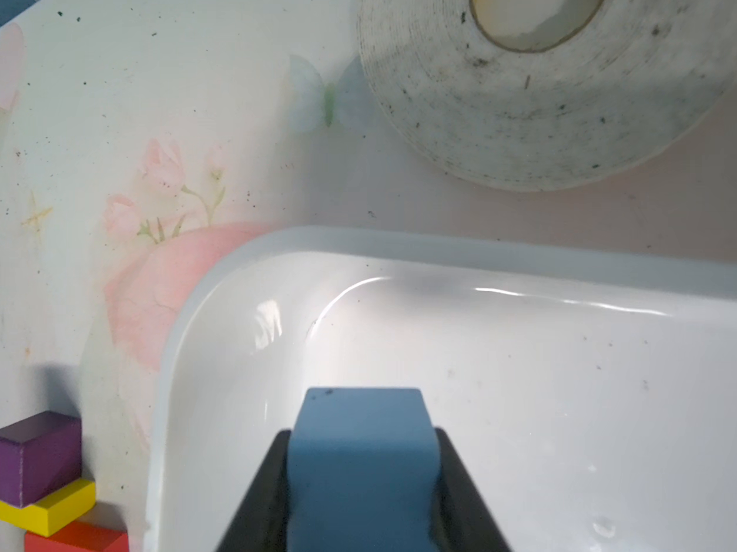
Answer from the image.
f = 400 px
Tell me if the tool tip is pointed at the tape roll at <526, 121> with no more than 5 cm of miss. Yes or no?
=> no
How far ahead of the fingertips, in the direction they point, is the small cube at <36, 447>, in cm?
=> 7
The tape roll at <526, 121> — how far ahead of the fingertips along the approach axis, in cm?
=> 7
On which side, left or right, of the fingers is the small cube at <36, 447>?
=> left
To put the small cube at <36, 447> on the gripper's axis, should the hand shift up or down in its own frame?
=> down
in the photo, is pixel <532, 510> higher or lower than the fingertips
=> lower
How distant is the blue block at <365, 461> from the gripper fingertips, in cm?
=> 2
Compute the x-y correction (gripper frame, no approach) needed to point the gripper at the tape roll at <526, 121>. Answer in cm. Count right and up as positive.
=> 6, 6
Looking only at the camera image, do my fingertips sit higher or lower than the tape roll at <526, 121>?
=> lower
